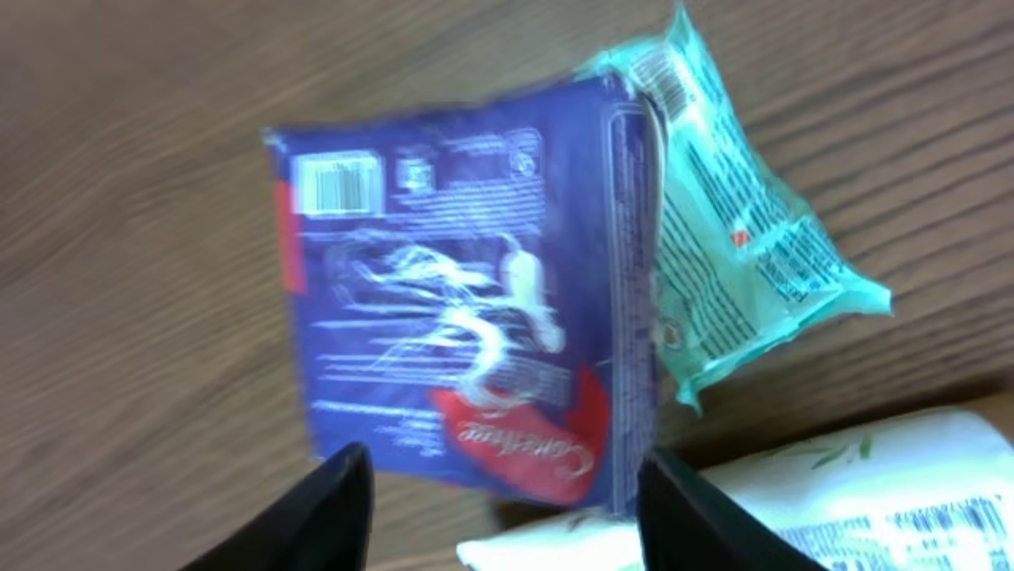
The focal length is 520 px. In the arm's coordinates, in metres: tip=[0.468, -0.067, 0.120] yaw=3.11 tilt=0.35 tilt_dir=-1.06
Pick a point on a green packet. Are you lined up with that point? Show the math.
Green packet: at (754, 278)
Spot straight below the gripper: (536, 382)
Offset right in the image ≈ 0.068 m
Offset up in the image ≈ 0.027 m
Image right, in the arm's axes = (cos(yaw), sin(yaw)) = (cos(3.11), sin(3.11)) = (-1.000, 0.032)
Image up, in the arm's axes = (-sin(yaw), cos(yaw)) = (-0.032, -1.000)
Move = offset right × image right + offset up × image up = 0.068 × (-1.000, 0.032) + 0.027 × (-0.032, -1.000) = (-0.069, -0.025) m
Target = tip + move = (0.468, -0.067) + (-0.069, -0.025) = (0.399, -0.092) m
Distance to move = √((-0.069)² + (-0.025)²) = 0.073 m
Lined up (within 0.02 m)? 0.073 ≥ 0.02, so no
